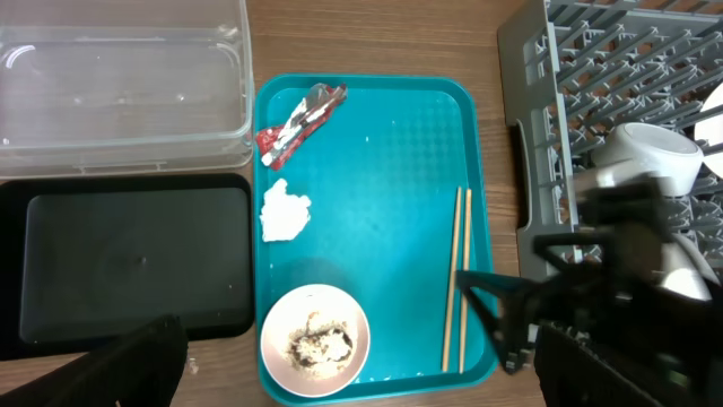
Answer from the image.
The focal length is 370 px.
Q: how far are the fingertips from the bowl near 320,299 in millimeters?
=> 349
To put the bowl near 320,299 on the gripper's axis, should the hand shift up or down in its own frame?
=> down
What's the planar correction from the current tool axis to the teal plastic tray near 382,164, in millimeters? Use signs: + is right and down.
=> [27, 98]
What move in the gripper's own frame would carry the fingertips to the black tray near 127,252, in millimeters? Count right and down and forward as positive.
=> [-278, 168, 290]
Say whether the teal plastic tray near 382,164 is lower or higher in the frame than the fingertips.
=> higher
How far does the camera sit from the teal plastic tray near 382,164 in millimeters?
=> 498
